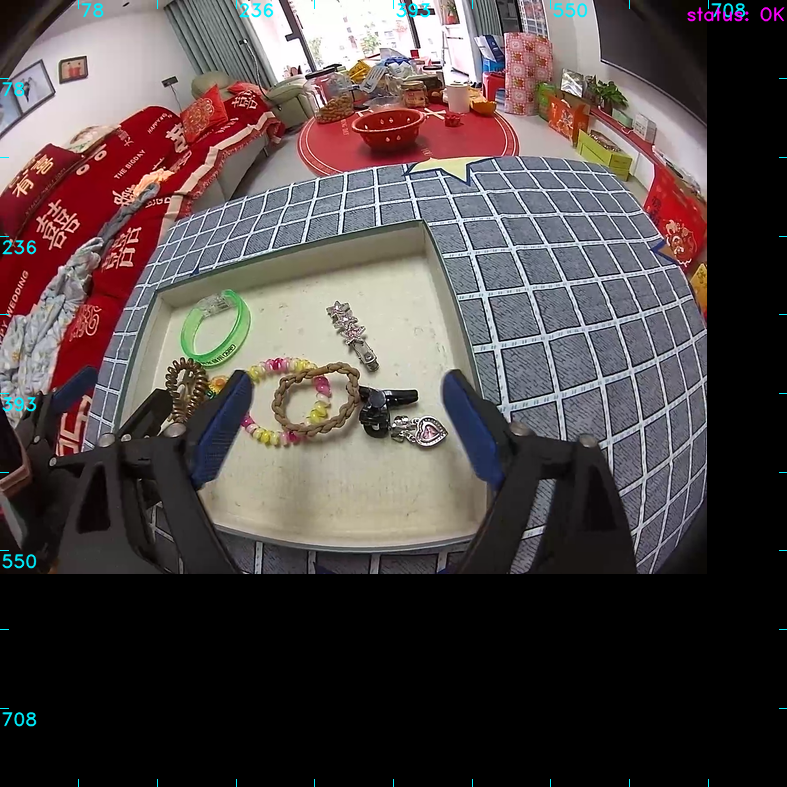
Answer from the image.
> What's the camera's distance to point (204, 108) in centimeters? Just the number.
141.1
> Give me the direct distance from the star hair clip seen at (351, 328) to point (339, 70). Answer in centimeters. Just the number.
127.7
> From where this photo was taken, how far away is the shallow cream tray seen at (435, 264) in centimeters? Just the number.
18.9
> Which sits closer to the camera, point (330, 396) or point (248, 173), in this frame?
point (330, 396)
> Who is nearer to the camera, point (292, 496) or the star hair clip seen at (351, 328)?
point (292, 496)
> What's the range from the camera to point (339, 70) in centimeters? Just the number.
89.7
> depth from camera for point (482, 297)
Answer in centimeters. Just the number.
18.5
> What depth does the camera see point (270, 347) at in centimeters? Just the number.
20.7
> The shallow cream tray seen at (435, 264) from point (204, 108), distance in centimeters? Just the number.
215.0
